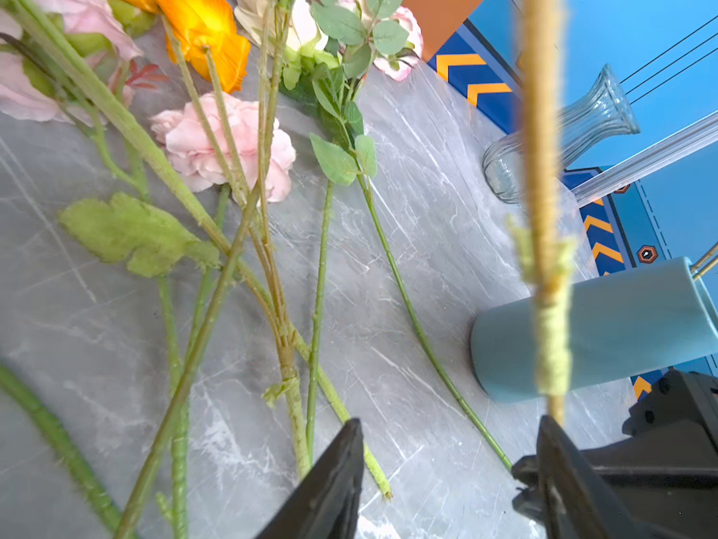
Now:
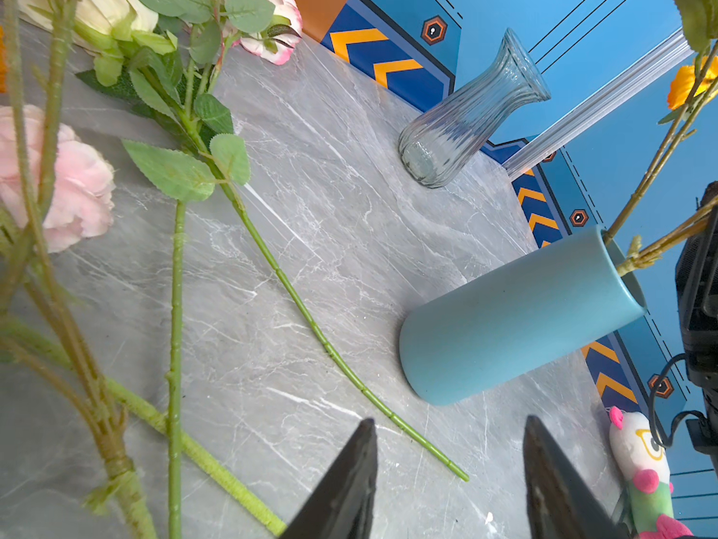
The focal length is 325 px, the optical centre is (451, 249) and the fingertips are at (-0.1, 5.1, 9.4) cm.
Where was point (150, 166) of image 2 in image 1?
[320, 154]
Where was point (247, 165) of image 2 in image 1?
[374, 162]
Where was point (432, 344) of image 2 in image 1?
[500, 344]
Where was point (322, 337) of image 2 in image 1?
[413, 316]
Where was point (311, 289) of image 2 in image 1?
[406, 273]
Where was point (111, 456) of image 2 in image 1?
[286, 363]
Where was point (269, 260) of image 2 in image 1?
[383, 242]
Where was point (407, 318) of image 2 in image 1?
[478, 317]
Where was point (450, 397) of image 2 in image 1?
[509, 397]
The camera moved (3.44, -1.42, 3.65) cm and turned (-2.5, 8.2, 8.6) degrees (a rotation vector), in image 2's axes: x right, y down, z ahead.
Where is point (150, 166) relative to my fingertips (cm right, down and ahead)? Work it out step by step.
Same point in image 1: (320, 154)
Lens distortion: small
With the camera's turn undone = (320, 154) rotated by (2.5, -8.2, -8.6) degrees = (245, 157)
Disparity in x = 245 - 150 = 95 px
Pixels from centre = 245 - 451 = -206 px
Depth = (focal length * move right - pixels from centre * move ahead) / disparity = (325 * 3.44 - (-206) * 3.65) / 95 = (1118 - (-751.9)) / 95 = 1869.9 / 95 = 19.7 cm
Right of the camera ≈ -18.3 cm
Down from the camera ≈ -4.7 cm
Offset = (right, down, depth) - fingertips = (-18.3, -4.7, 19.7) - (-0.1, 5.1, 9.4) = (-18.2, -9.8, 10.3) cm
Between the fingers? no
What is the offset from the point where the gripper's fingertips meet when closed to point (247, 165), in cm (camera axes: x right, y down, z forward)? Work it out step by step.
Same point in image 1: (374, 162)
Lens distortion: small
With the camera's turn undone = (374, 162) rotated by (2.5, -8.2, -8.6) degrees = (307, 159)
Disparity in x = 307 - 247 = 60 px
Pixels from centre = 307 - 451 = -144 px
Depth = (focal length * move right - pixels from centre * move ahead) / disparity = (325 * 3.44 - (-144) * 3.65) / 60 = (1118 - (-525.6)) / 60 = 1643.6 / 60 = 27.4 cm
Right of the camera ≈ -17.2 cm
Down from the camera ≈ -6.6 cm
Offset = (right, down, depth) - fingertips = (-17.2, -6.6, 27.4) - (-0.1, 5.1, 9.4) = (-17.1, -11.7, 18.0) cm
Between the fingers? no
